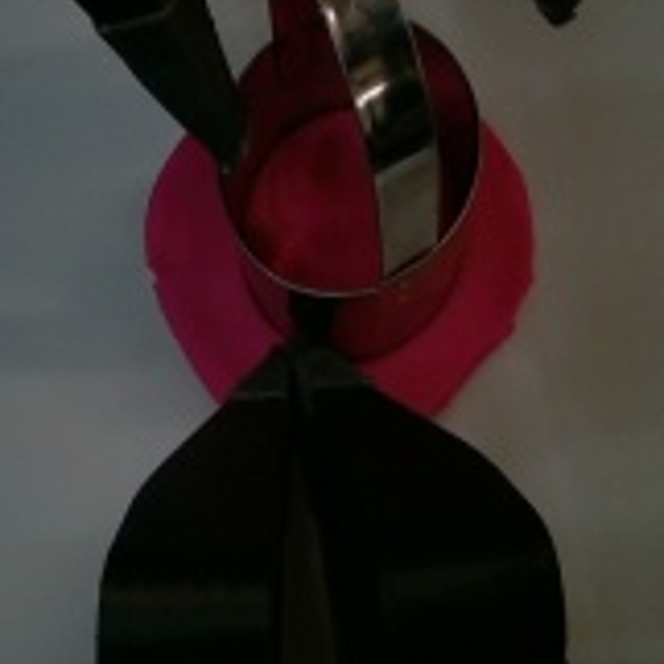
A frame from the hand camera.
Work out which of the spot at 583,472 and the spot at 484,14 is closer to the camera. the spot at 583,472
Work out which of the spot at 550,125 and the spot at 595,439 is closer to the camera. the spot at 595,439
Are the camera and the spot at 30,43 separated by more than 0.3 m? (yes/no) no
